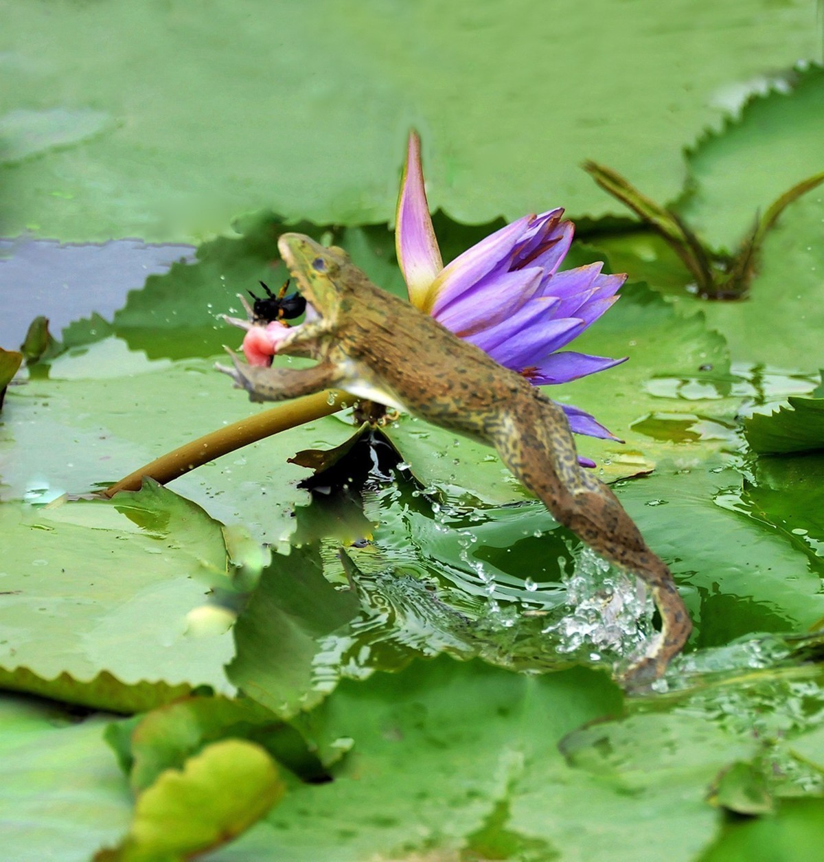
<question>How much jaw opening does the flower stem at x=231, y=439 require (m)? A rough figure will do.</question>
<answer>0.01 m, roughly.</answer>
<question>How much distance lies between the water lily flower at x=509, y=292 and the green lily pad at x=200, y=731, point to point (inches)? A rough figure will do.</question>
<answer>Estimated: 7 in.</answer>
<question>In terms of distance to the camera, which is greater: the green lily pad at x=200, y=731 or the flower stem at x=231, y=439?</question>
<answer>I think the flower stem.</answer>
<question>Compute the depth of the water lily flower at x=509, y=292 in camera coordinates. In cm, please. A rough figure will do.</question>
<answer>51 cm or so.</answer>
